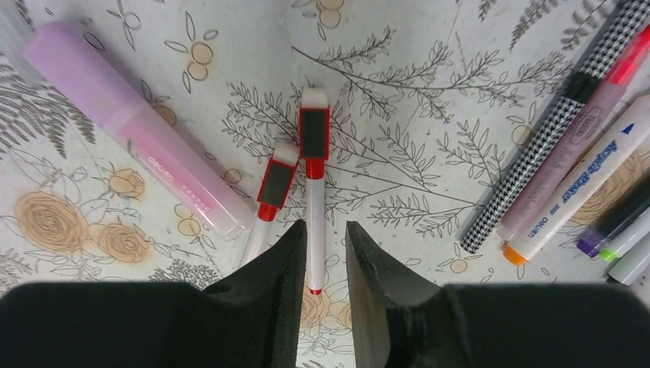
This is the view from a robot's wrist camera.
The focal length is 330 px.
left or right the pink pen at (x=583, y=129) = Right
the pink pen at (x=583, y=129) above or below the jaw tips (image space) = Above
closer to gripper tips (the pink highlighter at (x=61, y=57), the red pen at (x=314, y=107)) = The red pen
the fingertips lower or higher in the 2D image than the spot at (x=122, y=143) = Lower
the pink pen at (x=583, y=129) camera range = 142 millimetres
